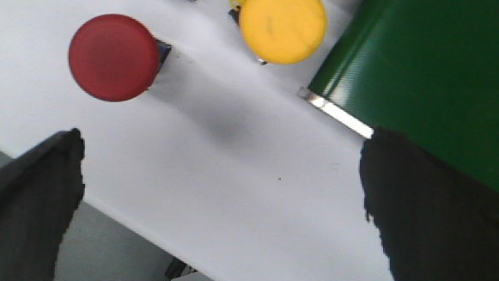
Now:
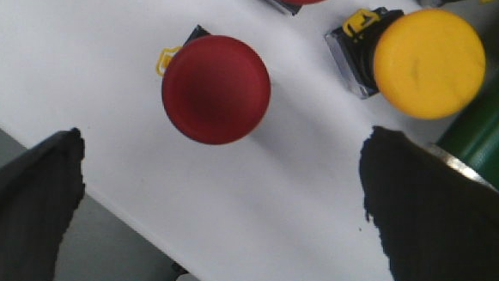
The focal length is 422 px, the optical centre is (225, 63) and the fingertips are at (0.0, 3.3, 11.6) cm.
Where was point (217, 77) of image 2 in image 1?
[110, 46]
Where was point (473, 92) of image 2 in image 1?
[318, 38]
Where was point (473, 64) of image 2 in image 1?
[314, 17]
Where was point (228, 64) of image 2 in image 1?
[118, 34]
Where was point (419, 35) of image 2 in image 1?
out of view
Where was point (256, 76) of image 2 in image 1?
[142, 40]
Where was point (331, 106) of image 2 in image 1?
[242, 76]
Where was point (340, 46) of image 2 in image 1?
[234, 21]
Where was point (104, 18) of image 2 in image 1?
[36, 19]
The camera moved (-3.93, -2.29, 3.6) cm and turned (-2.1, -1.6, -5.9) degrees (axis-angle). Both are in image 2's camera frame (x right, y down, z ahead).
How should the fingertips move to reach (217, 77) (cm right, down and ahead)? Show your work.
Match in image 1: (110, 46)
Lens distortion: small
With the camera's turn undone = (110, 46) rotated by (2.1, 1.6, 5.9) degrees = (125, 20)
Shift in x = 125 - 217 = -92 px
Pixels from centre = 125 - 225 = -100 px
Depth = (focal length × move right - pixels from centre × move ahead) / shift = (422 × (-3.93) - (-100) × 3.6) / (-92) = (-1658.46 - (-360)) / (-92) = -1298.46 / (-92) = 14.1 cm
Right of the camera = (x - centre x) × depth / focal length = (217 - 225) × 14.1 / 422 = -0.3 cm
Down from the camera = (y - centre y) × depth / focal length = (77 - 63) × 14.1 / 422 = 0.5 cm
Offset = (right, down, depth) - fingertips = (-0.3, 0.5, 14.1) - (0.0, 3.3, 11.6) = (-0.3, -2.8, 2.5) cm
If I closed now, would that point be between the fingertips? no
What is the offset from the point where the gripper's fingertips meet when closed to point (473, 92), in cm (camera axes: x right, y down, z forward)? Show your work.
Match in image 1: (318, 38)
Lens distortion: small
With the camera's turn undone = (318, 38) rotated by (2.1, 1.6, 5.9) degrees = (334, 33)
Shift in x = 334 - 473 = -139 px
Pixels from centre = 334 - 225 = 109 px
Depth = (focal length × move right - pixels from centre × move ahead) / shift = (422 × (-3.93) - 109 × 3.6) / (-139) = (-1658.46 - 392.4) / (-139) = -2050.86 / (-139) = 14.8 cm
Right of the camera = (x - centre x) × depth / focal length = (473 - 225) × 14.8 / 422 = 8.7 cm
Down from the camera = (y - centre y) × depth / focal length = (92 - 63) × 14.8 / 422 = 1.0 cm
Offset = (right, down, depth) - fingertips = (8.7, 1.0, 14.8) - (0.0, 3.3, 11.6) = (8.7, -2.3, 3.2) cm
If I closed now, would that point be between the fingertips? no
